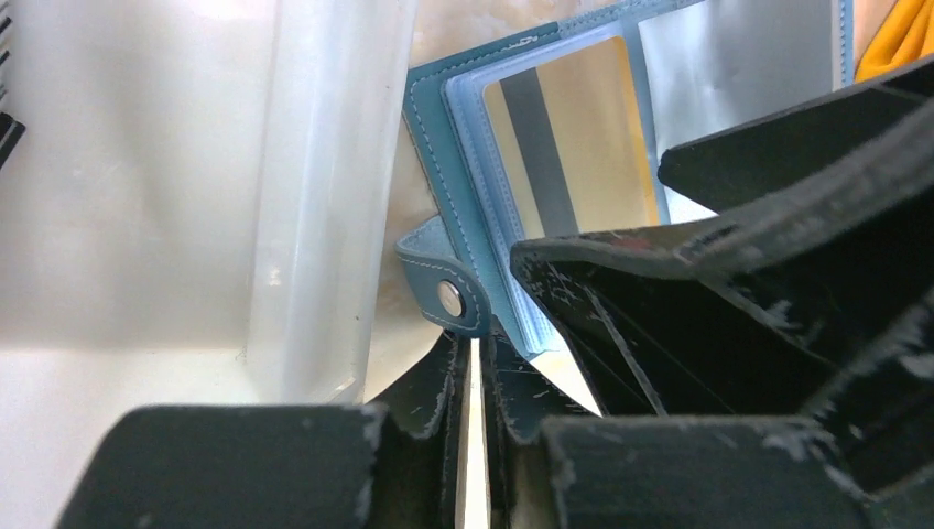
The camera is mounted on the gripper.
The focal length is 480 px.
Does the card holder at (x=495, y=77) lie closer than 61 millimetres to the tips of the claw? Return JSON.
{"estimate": false}
